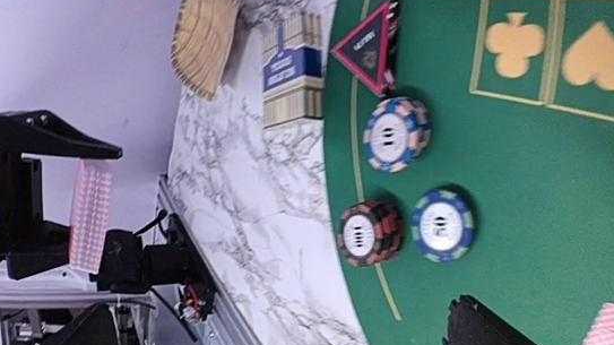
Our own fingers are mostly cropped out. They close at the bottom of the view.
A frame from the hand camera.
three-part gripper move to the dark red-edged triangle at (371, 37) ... right by 59 mm / up by 36 mm / forward by 185 mm
